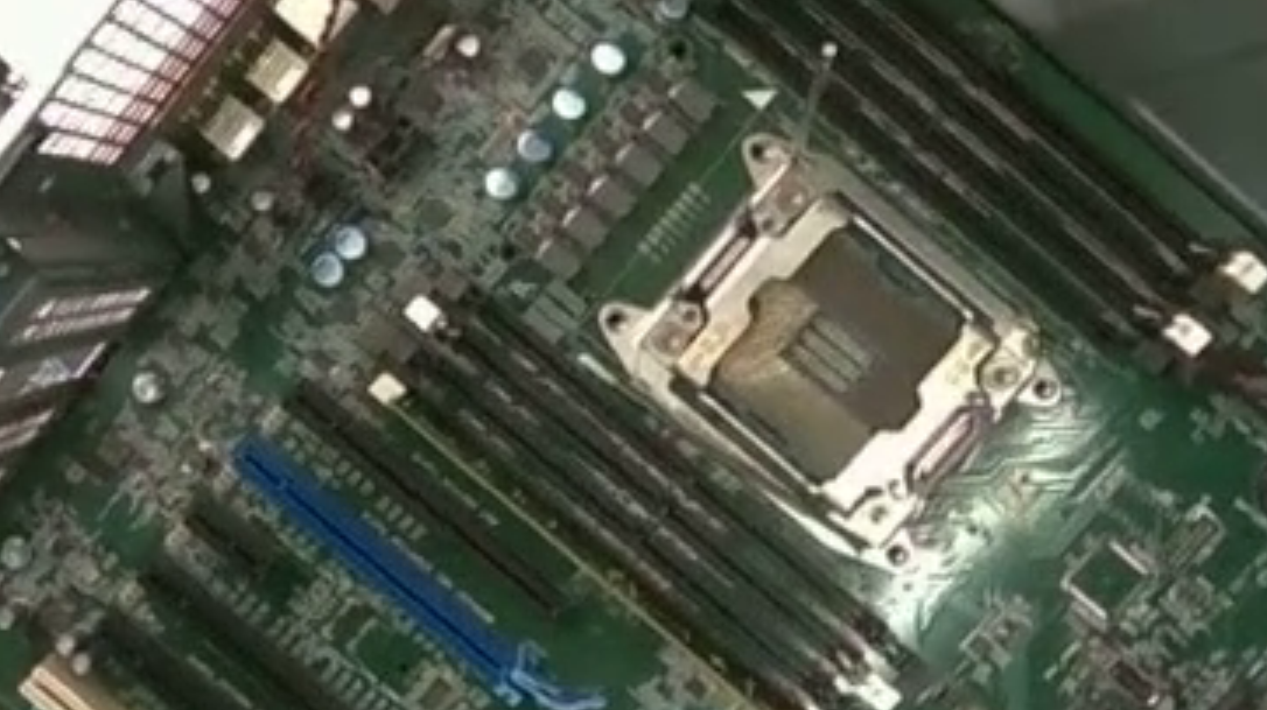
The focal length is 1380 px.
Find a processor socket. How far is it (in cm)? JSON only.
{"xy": [820, 348], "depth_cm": 35.1}
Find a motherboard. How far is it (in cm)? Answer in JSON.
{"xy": [673, 358], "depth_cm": 35.0}
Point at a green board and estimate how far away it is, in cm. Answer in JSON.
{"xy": [1100, 550], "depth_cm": 35.2}
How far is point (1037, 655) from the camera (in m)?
0.354
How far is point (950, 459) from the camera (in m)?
0.348
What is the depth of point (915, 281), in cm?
34.8
